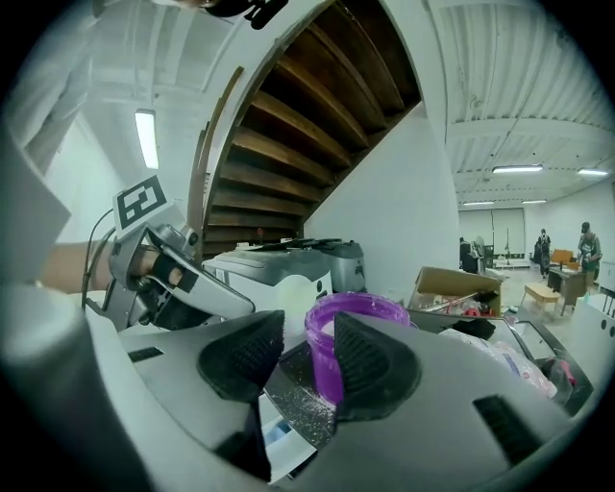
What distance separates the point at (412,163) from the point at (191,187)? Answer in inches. Approximately 85.0 in.
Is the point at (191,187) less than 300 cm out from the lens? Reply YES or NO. YES
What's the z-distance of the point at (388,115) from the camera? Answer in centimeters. Around 112.0 cm.
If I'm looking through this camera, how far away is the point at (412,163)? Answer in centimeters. About 112.9 cm.
